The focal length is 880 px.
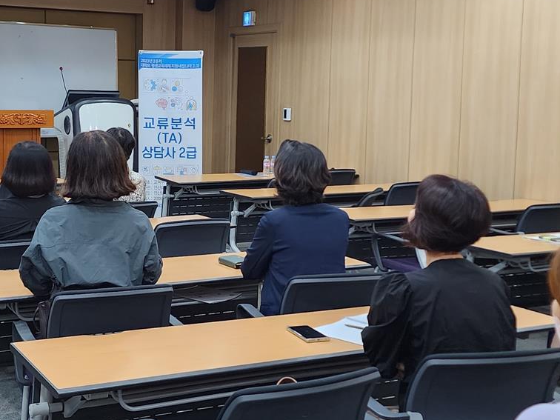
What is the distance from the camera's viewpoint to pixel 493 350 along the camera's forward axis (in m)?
2.64

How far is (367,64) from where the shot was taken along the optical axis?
9418 mm

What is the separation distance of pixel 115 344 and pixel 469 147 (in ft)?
19.6

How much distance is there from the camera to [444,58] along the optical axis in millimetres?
8524

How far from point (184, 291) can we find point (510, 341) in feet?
5.86

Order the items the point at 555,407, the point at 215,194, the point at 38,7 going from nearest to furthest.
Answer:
the point at 555,407
the point at 215,194
the point at 38,7

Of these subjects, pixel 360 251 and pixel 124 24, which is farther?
pixel 124 24

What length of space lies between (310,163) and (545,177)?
4.39 m

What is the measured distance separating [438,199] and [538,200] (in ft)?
17.6

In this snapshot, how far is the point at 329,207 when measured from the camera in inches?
154

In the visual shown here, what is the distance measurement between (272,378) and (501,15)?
19.2 ft

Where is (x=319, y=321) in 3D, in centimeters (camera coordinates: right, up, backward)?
(14, -41, -330)

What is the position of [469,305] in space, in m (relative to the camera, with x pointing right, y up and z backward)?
(0.54, -0.27, -2.58)

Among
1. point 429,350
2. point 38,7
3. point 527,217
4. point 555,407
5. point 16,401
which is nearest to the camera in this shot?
point 555,407

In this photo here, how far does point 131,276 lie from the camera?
3.52 meters

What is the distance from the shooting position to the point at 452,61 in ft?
27.7

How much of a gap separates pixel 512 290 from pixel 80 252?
3.03 metres

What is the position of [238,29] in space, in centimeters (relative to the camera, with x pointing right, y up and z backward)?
(-55, 233, -1131)

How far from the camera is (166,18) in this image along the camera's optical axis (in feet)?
37.4

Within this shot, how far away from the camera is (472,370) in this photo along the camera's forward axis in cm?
248

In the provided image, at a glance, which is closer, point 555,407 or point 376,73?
point 555,407

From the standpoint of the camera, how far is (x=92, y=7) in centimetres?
1079
